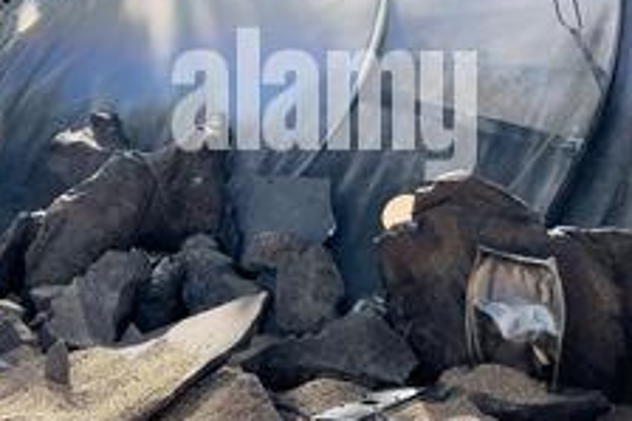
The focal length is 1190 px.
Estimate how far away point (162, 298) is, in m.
4.594
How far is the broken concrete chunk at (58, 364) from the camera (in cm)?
402.3
